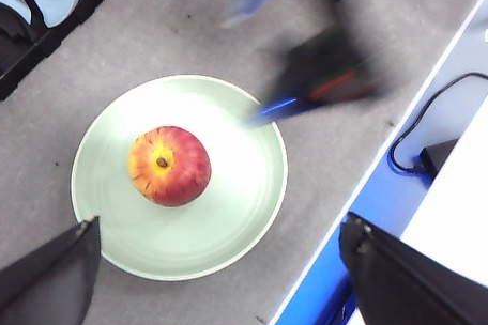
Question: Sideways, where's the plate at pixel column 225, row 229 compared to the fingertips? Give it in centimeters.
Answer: It's 0.3 centimeters right.

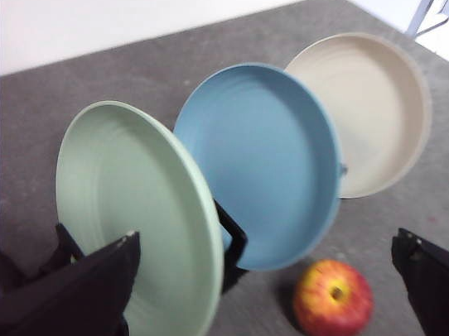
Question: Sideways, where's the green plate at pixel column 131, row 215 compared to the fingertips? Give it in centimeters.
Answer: It's 11.8 centimeters left.

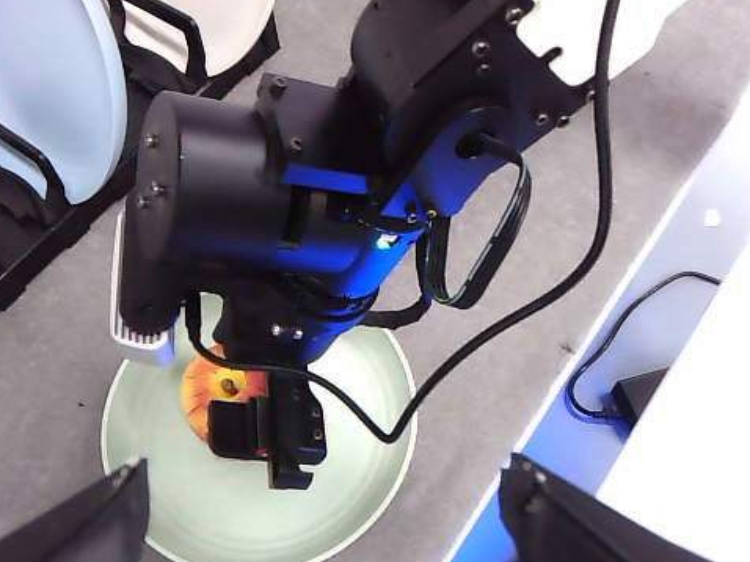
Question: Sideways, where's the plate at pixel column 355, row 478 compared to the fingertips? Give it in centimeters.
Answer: It's 1.8 centimeters right.

